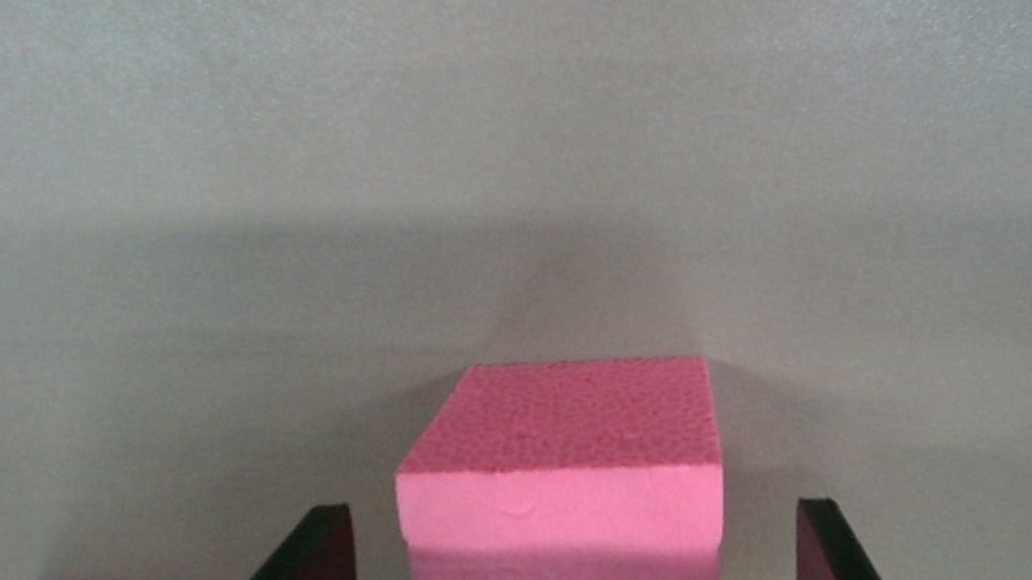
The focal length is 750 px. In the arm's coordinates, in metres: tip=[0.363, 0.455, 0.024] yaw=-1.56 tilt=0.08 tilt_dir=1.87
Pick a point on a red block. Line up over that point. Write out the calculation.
Red block: pixel (569, 522)
Where the gripper would land: (575, 515)
Error right in the image ≈ 0.004 m
Error up in the image ≈ 0.016 m
Image right, in the arm's axes = (cos(yaw), sin(yaw)) = (cos(-1.56), sin(-1.56)) = (0.011, -1.000)
Image up, in the arm's axes = (-sin(yaw), cos(yaw)) = (1.000, 0.011)
Move = error right × image right + error up × image up = 0.004 × (0.011, -1.000) + 0.016 × (1.000, 0.011) = (0.016, -0.004) m
Goal = tip + move = (0.363, 0.455) + (0.016, -0.004) = (0.379, 0.451) m
Length of the move = √(0.016² + (-0.004)²) = 0.016 m
Lined up to begin with (within 0.02 m)? 0.016 < 0.02, so yes
